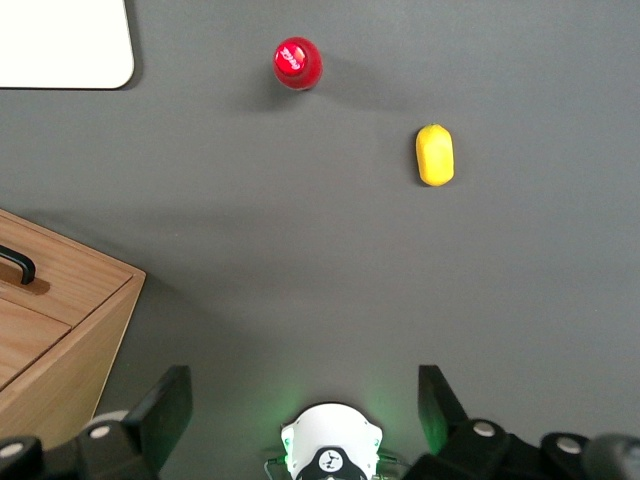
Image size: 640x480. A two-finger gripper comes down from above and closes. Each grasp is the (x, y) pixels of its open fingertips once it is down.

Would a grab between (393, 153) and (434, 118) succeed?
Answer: No

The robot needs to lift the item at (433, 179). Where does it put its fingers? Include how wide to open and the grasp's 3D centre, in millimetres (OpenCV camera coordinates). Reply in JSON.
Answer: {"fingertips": [[411, 170], [452, 137]], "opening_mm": 70, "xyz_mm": [146, -118, 526]}

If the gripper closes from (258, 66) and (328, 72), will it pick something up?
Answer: Yes

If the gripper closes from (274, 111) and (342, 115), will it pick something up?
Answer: No

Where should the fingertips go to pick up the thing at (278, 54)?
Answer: [[277, 105], [314, 21]]

